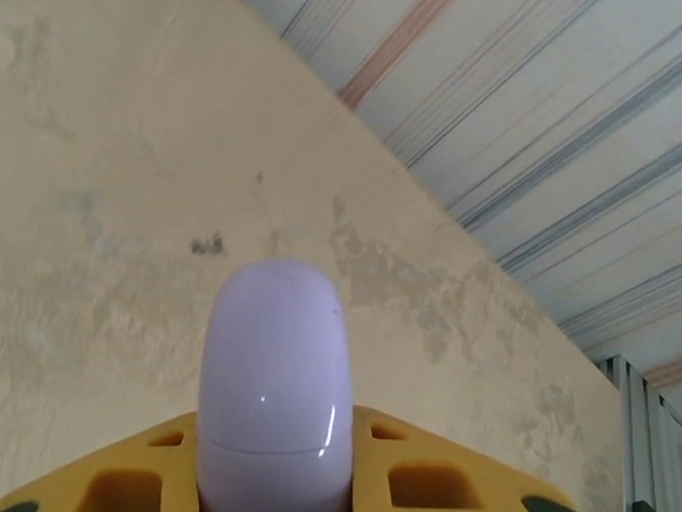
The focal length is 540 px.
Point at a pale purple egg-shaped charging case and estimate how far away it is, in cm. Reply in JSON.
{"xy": [276, 401], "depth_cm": 6.4}
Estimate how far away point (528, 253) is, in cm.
67.9
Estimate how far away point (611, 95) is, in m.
0.56
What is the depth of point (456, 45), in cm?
61.5
